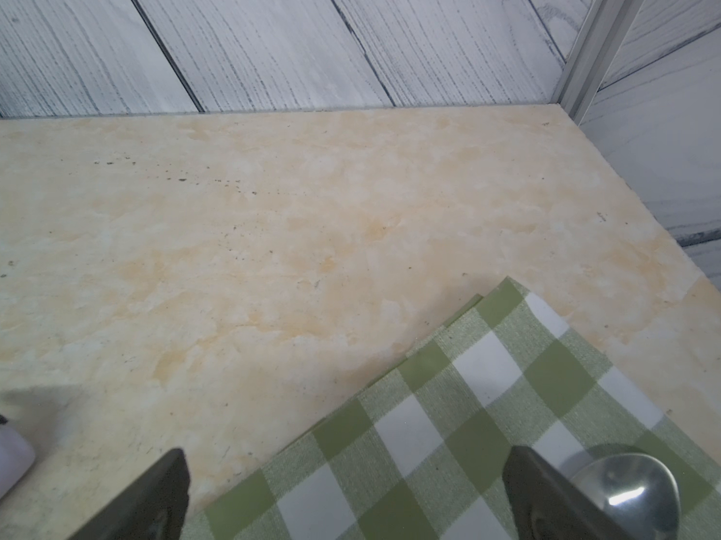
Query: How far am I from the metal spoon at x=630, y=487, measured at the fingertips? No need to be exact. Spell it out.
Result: One hundred fifteen millimetres
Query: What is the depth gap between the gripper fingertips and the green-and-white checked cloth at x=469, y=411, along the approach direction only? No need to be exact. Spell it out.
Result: Forty-four millimetres
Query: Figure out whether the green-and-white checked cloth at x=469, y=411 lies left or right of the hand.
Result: Right
